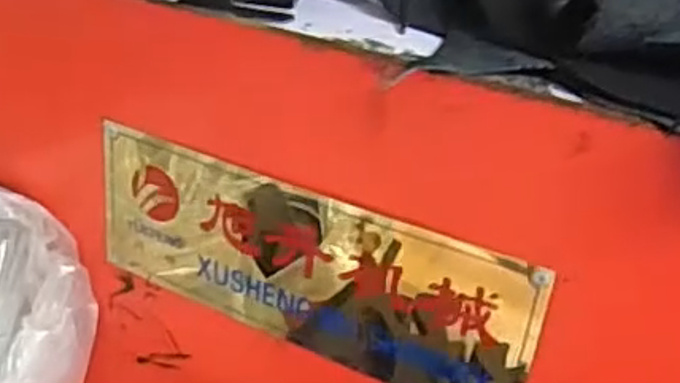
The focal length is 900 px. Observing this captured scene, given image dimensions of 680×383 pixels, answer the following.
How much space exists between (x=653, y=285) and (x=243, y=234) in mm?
223

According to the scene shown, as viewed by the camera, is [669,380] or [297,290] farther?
[297,290]

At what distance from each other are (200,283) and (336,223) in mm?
117

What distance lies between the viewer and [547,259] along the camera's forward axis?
451 millimetres

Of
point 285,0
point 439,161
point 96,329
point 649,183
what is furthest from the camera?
point 96,329

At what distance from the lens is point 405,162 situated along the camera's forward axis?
46.6 centimetres

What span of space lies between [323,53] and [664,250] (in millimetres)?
184

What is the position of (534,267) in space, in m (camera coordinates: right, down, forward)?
(0.092, 0.037, 0.454)

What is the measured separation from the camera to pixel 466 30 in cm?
50.4

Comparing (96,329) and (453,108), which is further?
(96,329)

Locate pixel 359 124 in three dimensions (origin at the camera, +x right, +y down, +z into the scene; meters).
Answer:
(0.009, -0.034, 0.469)

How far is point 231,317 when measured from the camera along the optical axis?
1.859 feet

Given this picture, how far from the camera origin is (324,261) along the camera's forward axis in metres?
0.51

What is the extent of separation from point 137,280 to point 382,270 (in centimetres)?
18.7

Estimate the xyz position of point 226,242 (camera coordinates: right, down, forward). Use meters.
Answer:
(-0.069, 0.031, 0.541)

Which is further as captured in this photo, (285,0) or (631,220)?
(285,0)

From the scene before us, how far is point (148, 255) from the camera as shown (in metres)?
0.58

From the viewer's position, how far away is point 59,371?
1.858 feet

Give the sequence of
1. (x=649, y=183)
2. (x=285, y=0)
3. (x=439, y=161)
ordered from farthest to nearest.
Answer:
(x=285, y=0), (x=439, y=161), (x=649, y=183)

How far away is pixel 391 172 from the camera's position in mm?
472

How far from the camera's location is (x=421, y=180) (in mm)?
466

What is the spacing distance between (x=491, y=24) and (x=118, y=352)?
1.110 feet

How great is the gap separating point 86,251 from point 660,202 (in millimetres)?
368
